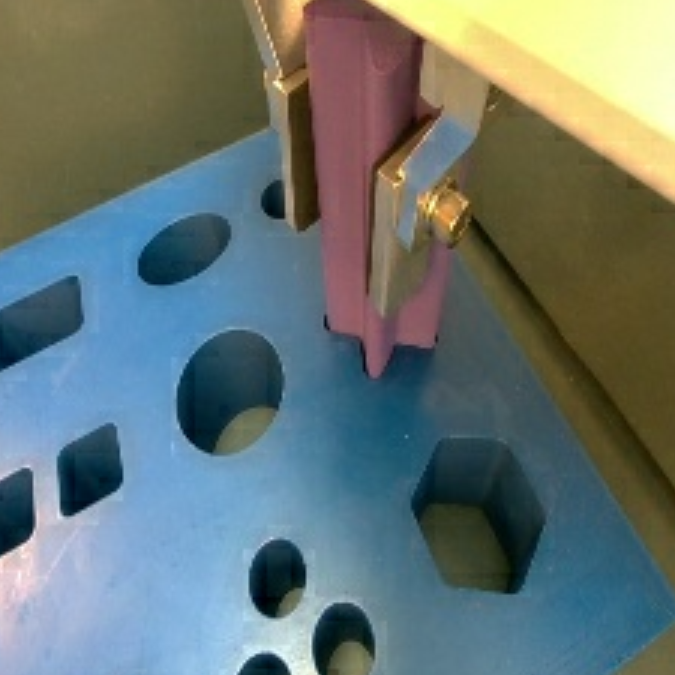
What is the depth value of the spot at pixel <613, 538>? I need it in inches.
6.8in
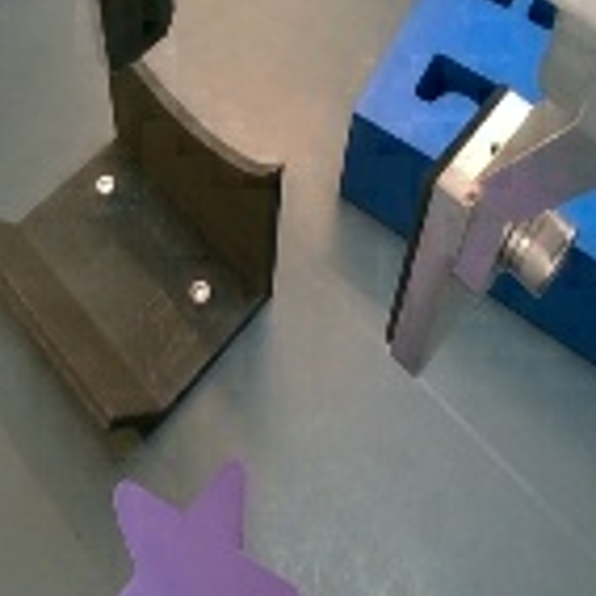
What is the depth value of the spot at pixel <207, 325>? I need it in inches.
12.8in
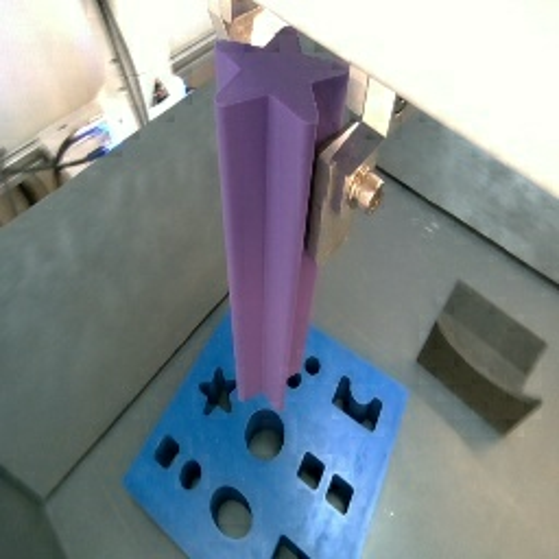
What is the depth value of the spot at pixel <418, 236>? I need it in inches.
22.4in
